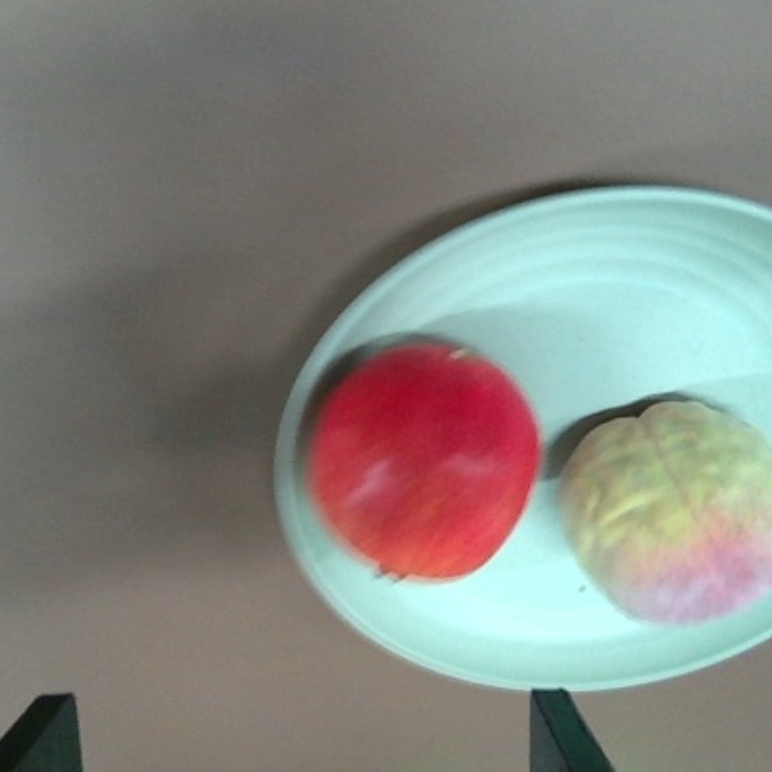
Q: Based on the wrist camera image, which vertical direction must the end effector shift to point directly at the plate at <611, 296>?
=> Needs to go up.
In this wrist-cam shot, is the plate on the left or the right side of the fingers?
=> Should be right.
Q: how far are the fingertips from the red apple at <422, 453>? No need to be exact.
=> Around 3 inches, I'd say.
If the end effector travels 7 inches straight along where it's pointed, does it stop short of the plate?
=> no
